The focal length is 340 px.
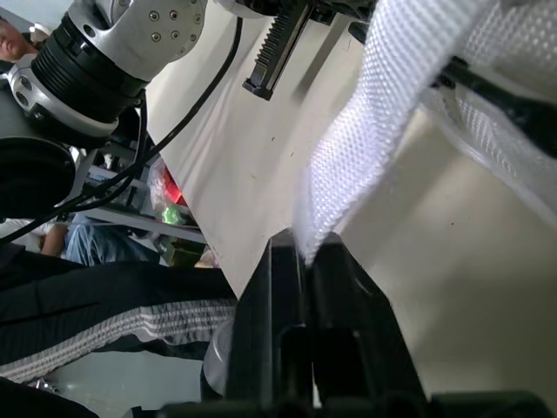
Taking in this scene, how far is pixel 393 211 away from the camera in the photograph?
133mm

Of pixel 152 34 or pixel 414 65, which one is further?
pixel 152 34

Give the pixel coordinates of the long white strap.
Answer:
(383, 131)

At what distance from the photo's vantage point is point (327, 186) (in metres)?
0.076

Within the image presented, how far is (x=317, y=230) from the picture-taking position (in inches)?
3.02

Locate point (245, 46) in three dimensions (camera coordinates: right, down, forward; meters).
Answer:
(-0.025, -0.130, 0.270)

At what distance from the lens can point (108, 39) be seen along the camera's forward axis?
0.190 m

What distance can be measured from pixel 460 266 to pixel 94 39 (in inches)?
8.41

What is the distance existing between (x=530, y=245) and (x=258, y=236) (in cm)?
13.2

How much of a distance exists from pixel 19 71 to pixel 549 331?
0.908 ft

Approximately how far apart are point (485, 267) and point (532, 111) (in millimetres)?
55

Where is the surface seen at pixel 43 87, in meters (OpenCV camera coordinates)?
(-0.141, -0.074, 0.204)

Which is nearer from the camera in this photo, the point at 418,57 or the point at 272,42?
the point at 418,57

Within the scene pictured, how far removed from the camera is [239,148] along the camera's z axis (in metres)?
0.240

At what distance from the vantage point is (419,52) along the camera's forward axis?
0.236 feet

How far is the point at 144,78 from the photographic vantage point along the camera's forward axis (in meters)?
0.218

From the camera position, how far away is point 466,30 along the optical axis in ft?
0.226

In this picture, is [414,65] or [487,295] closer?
[414,65]
